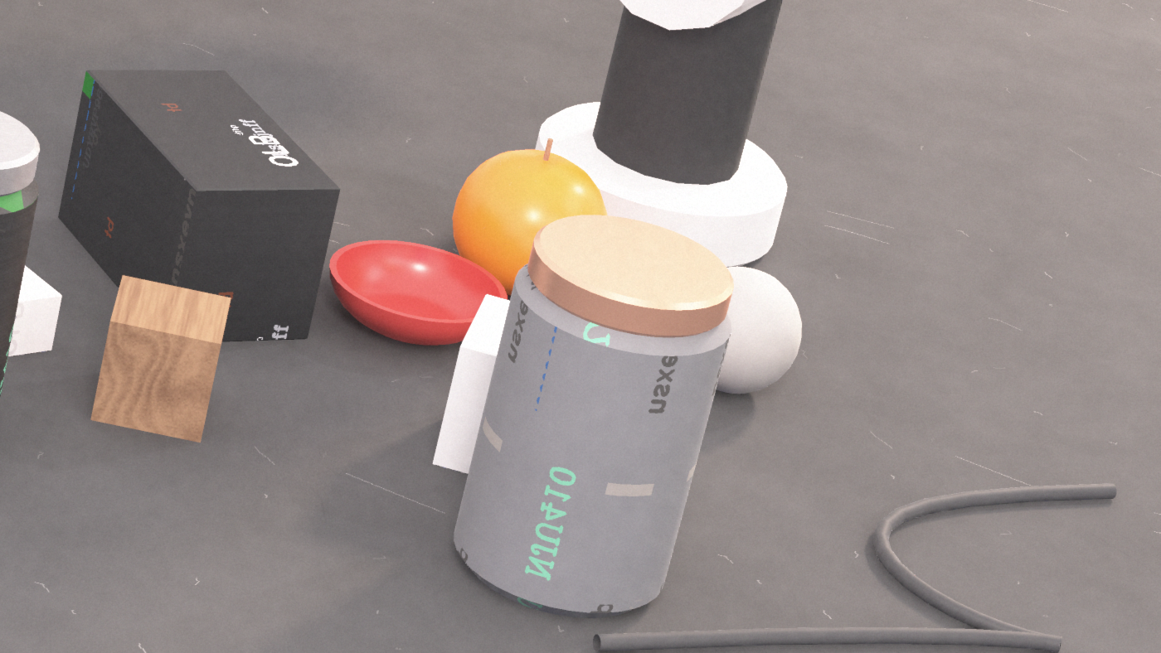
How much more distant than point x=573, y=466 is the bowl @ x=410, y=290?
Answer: Depth difference is 0.27 m.
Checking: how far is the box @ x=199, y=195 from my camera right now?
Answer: About 1.78 m from the camera.
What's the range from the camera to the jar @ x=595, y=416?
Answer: It's roughly 1.63 m from the lens.
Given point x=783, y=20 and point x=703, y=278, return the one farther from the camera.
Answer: Point x=783, y=20 is further away.
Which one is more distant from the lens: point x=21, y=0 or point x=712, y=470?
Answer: Point x=21, y=0 sits farther back.
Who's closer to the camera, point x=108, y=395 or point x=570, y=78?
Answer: Point x=108, y=395.
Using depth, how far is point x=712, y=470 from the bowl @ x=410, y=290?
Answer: My estimate is 0.18 m.
